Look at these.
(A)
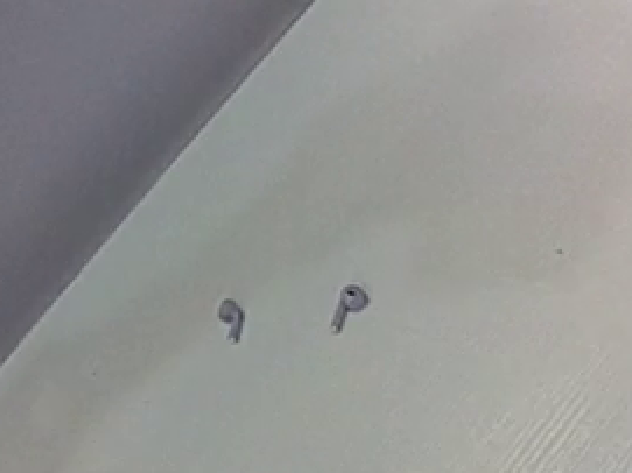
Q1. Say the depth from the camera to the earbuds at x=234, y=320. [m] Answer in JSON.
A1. {"answer_m": 0.555}

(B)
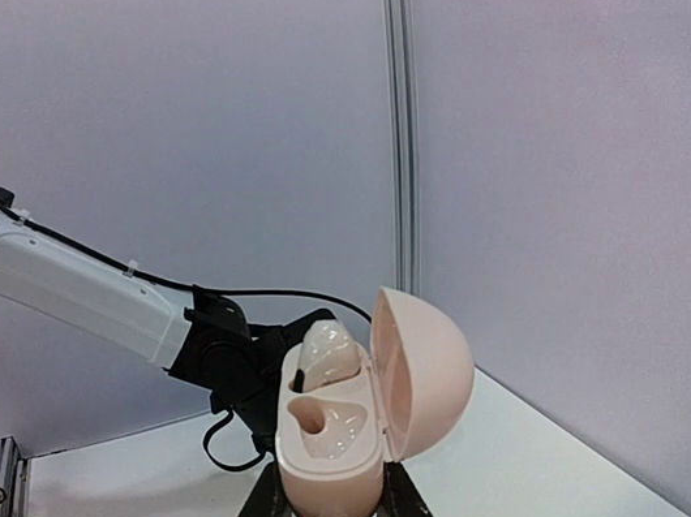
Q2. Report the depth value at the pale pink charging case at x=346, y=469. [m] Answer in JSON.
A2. {"answer_m": 0.070}

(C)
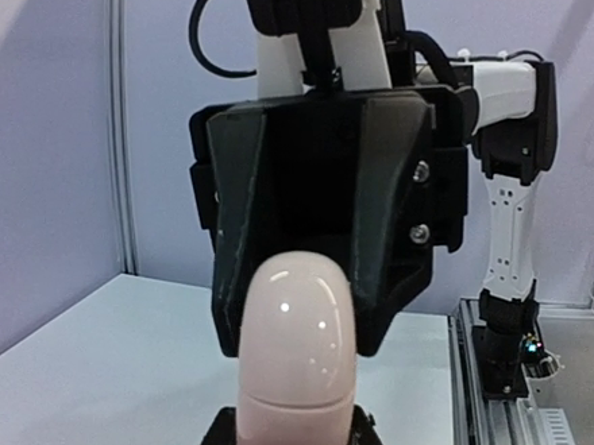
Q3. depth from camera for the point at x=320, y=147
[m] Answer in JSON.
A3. {"answer_m": 0.155}

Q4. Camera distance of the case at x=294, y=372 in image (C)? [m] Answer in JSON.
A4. {"answer_m": 0.070}

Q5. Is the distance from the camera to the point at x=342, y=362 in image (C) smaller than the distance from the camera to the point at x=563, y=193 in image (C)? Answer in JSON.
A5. {"answer": true}

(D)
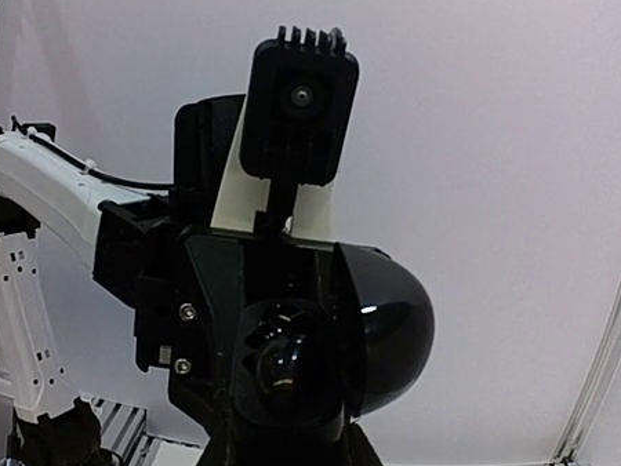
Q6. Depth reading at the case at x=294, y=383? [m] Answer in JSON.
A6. {"answer_m": 0.079}

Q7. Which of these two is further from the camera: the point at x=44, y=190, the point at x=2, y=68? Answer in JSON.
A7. {"answer": "point at x=2, y=68"}

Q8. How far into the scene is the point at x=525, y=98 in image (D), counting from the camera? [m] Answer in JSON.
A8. {"answer_m": 0.569}

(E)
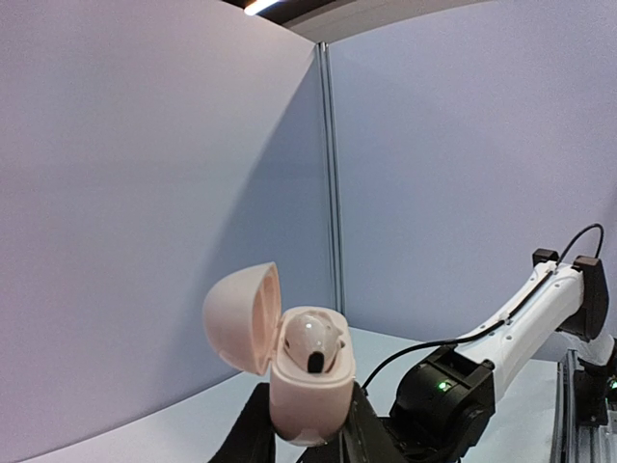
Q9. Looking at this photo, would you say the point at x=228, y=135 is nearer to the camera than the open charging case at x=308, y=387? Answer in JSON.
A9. {"answer": false}

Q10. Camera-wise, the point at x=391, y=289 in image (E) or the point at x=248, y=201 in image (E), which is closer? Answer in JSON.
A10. {"answer": "point at x=248, y=201 in image (E)"}

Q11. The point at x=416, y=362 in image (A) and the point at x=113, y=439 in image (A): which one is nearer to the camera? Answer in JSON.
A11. {"answer": "point at x=416, y=362 in image (A)"}

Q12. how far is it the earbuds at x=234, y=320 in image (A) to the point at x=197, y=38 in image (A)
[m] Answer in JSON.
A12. {"answer_m": 0.314}

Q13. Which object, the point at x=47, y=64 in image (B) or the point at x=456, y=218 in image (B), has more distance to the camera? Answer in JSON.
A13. {"answer": "point at x=456, y=218 in image (B)"}

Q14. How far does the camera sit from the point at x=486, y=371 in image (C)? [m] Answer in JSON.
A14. {"answer_m": 0.633}

